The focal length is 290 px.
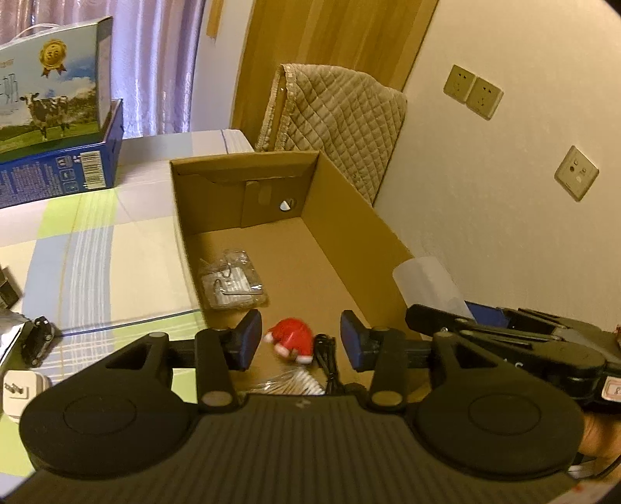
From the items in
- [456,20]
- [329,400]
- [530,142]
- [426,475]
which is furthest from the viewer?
[456,20]

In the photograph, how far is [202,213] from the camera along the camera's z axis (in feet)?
1.273

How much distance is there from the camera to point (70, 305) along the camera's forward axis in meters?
0.278

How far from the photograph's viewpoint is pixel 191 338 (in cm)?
30.9

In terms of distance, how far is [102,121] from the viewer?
1.195 ft

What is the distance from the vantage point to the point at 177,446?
42 mm

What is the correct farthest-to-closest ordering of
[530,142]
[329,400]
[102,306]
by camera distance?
[530,142]
[102,306]
[329,400]

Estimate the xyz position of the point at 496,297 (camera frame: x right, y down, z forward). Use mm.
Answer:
(507, 134, 623)

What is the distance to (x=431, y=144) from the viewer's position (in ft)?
2.416

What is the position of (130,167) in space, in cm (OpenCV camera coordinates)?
(-33.6, -15.4, 48.1)

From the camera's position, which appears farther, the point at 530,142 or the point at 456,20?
the point at 456,20

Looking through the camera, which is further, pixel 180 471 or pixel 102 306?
pixel 102 306

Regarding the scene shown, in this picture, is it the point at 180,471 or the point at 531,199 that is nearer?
the point at 180,471

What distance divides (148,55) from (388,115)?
110.8cm

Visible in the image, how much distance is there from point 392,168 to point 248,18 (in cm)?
62.9

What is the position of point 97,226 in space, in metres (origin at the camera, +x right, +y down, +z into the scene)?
(-0.320, -0.031, 0.371)

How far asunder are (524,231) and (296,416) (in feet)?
2.348

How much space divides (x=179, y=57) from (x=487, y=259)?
1452 mm

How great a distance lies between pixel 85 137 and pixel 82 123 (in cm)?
2.7

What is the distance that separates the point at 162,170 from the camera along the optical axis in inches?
19.55

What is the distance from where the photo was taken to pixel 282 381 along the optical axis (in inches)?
11.40

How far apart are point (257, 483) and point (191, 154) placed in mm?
607

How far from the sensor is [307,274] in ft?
1.360
